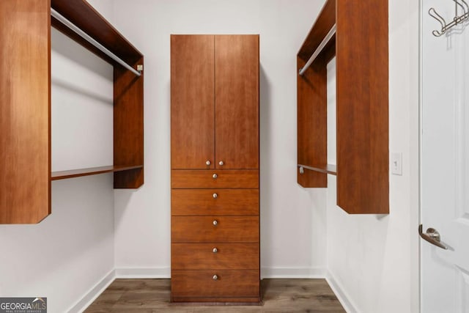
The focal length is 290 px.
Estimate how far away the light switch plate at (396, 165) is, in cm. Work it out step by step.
Edges: (396, 152), (396, 175)
True span ≈ 10.8 cm
Apparent span = 175 - 152 = 23 px
Distance from the camera = focal length · true span / apparent span = 290 · 10.8 / 23 = 136.2 cm
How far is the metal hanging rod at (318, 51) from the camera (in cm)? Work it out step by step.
Edges: (336, 26), (299, 75)
True span ≈ 38.8 cm
Apparent span = √((336 - 299)² + (75 - 26)²) = 61 px
Distance from the camera = focal length · true span / apparent span = 290 · 38.8 / 61 = 184.5 cm
